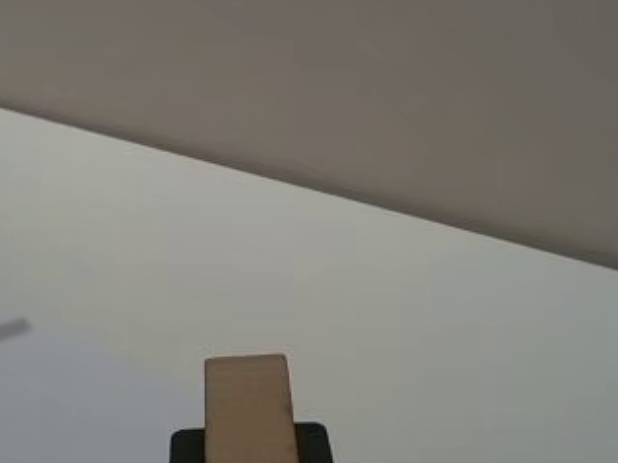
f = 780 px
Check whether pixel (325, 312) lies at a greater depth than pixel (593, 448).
Yes.
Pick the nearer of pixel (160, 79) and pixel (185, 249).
Pixel (185, 249).
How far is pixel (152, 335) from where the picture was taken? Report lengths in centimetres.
33.7 cm.
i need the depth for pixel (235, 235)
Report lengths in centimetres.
40.9 cm.
